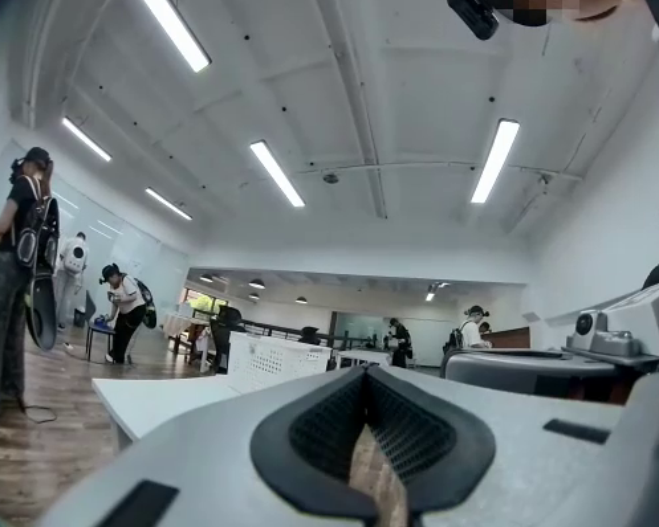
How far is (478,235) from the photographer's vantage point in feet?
10.43

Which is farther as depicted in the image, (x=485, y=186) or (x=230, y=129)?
(x=230, y=129)

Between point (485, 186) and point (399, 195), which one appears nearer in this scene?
point (485, 186)

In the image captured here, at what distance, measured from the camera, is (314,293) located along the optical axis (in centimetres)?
590.7

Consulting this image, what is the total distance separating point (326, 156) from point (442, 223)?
2.49 metres

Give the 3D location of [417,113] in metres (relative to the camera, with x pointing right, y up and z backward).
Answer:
(0.992, 1.865, -1.970)

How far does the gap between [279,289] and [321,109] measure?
199.75 inches

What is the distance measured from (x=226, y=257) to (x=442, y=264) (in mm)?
5132

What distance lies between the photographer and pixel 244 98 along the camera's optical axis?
2.37 meters

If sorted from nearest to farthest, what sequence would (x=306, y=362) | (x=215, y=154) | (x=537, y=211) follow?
(x=306, y=362)
(x=537, y=211)
(x=215, y=154)

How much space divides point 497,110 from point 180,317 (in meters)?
6.14

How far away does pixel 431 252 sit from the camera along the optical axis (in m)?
3.42

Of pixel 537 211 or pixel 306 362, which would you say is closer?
pixel 306 362

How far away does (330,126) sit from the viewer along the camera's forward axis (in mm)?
2592

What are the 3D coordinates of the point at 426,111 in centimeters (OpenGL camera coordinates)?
(108.9, 186.2, -190.8)

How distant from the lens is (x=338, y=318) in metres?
5.60

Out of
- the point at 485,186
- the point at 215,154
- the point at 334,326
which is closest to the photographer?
the point at 485,186

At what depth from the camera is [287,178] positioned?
2.61m

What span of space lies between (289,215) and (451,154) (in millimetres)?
3679

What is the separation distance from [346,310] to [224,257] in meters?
3.59

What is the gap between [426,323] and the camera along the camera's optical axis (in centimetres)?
503.7

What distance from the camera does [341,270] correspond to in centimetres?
391.6

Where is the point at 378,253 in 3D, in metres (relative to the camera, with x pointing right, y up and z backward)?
(0.938, 0.198, -3.774)
